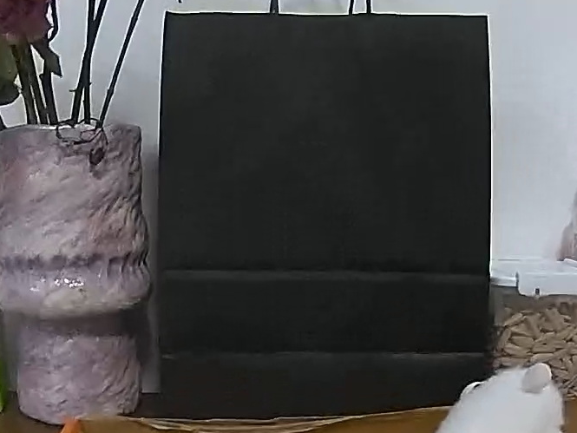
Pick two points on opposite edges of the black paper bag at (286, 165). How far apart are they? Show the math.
Real size ~ 24.8 cm
Opposite edges: (160, 165), (489, 165)
Size in the image = 489 - 160 = 329 px
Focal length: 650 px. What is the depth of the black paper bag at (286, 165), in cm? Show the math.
Distance = focal length * real size / size in the image = 650 * 24.8 / 329 = 49.0 cm
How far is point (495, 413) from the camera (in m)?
0.30
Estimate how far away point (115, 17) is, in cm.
54.4
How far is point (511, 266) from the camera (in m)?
0.52
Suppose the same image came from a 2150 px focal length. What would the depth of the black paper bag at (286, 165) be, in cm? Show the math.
Distance = focal length * real size / size in the image = 2150 * 24.8 / 329 = 162.1 cm
